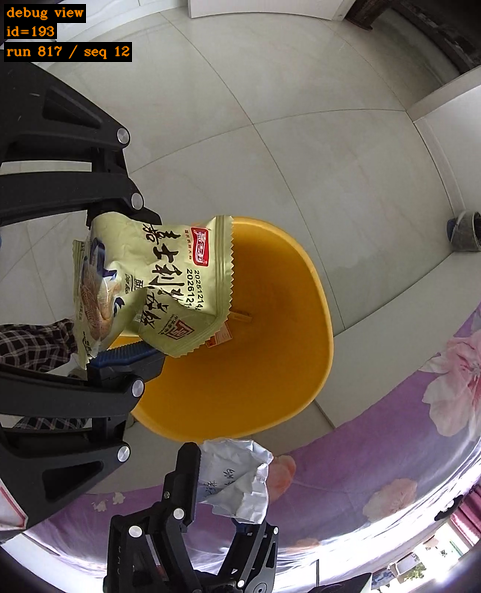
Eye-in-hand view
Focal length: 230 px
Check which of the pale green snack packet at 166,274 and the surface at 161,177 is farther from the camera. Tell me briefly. It would be the surface at 161,177.
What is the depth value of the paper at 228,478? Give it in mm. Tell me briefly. About 105 mm from the camera.
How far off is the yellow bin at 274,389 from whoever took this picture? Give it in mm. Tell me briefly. Depth: 256 mm.
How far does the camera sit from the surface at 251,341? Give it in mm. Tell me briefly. Maybe 402 mm.
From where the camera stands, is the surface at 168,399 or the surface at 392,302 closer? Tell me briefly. Looks like the surface at 168,399.
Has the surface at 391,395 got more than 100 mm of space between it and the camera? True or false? True
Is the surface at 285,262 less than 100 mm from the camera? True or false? False
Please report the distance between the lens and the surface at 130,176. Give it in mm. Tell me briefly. That's 500 mm.
